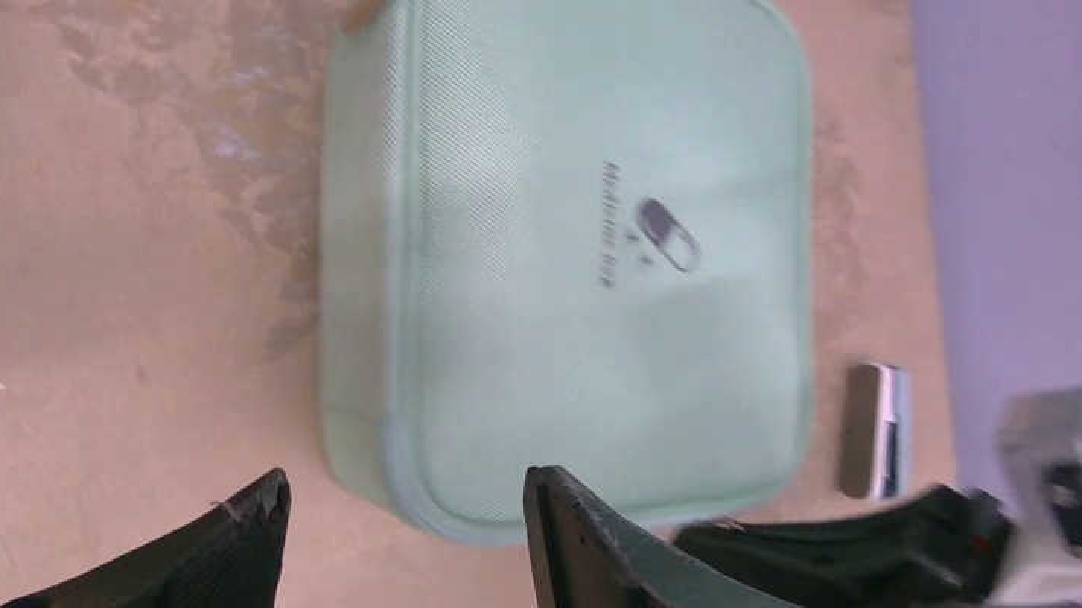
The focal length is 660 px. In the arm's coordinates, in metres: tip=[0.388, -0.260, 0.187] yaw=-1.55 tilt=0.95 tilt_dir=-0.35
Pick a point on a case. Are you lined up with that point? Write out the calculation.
Case: at (566, 277)
Spot straight below the gripper: (265, 434)
Gap right in the picture ≈ 0.100 m
Gap up in the picture ≈ 0.068 m
Picture right, in the arm's axes = (cos(yaw), sin(yaw)) = (cos(-1.55), sin(-1.55)) = (0.021, -1.000)
Picture up, in the arm's axes = (-sin(yaw), cos(yaw)) = (1.000, 0.021)
Move = gap right · picture right + gap up · picture up = 0.100 · (0.021, -1.000) + 0.068 · (1.000, 0.021) = (0.070, -0.099) m
Target = tip + move = (0.388, -0.260) + (0.070, -0.099) = (0.458, -0.359) m
Distance to move = √(0.070² + (-0.099)²) = 0.121 m
Lined up (within 0.02 m)? 0.121 ≥ 0.02, so no
